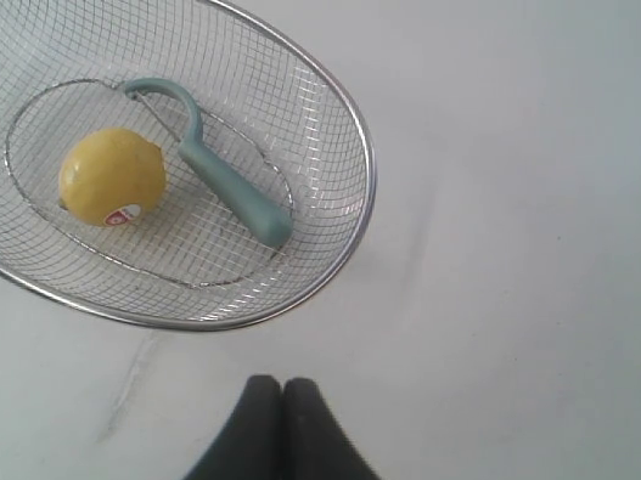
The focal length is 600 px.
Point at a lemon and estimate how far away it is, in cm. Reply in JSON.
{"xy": [111, 175], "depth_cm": 35.8}
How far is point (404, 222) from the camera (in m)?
0.403
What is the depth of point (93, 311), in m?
0.319
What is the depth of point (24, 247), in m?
0.399
